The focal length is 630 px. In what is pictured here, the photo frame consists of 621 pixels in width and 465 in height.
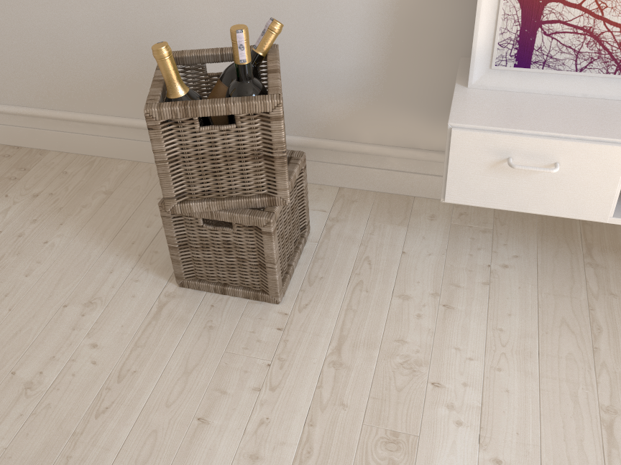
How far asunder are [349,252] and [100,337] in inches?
25.5

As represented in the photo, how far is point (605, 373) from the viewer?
1.37 metres

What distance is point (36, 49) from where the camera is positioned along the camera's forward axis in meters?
1.89

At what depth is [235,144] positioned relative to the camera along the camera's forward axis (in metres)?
1.31

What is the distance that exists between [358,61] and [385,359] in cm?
75

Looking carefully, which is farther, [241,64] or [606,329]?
[606,329]

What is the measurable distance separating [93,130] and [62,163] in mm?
159

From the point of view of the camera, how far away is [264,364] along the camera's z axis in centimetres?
142

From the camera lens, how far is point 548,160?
51.1 inches

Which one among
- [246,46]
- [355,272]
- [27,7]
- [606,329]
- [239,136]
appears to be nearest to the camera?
[246,46]

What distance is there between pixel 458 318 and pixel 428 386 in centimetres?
21

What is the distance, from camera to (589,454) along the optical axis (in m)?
1.23

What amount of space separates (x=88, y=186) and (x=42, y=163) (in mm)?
239

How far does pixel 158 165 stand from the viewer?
1.32 meters

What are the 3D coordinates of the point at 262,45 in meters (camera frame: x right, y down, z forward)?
(-0.11, -0.42, 1.38)

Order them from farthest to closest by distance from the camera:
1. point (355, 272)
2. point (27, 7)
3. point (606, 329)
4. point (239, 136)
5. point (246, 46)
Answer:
point (27, 7), point (355, 272), point (606, 329), point (239, 136), point (246, 46)

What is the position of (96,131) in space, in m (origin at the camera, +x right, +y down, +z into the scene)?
(-0.69, -0.33, 2.03)

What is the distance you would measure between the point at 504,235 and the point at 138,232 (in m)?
1.00

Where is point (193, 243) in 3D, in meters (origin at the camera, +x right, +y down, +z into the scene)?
(-0.28, 0.03, 1.51)

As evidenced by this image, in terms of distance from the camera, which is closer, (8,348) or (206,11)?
(8,348)

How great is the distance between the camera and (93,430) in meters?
1.32

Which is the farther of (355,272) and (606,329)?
(355,272)

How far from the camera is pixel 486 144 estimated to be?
1310 mm
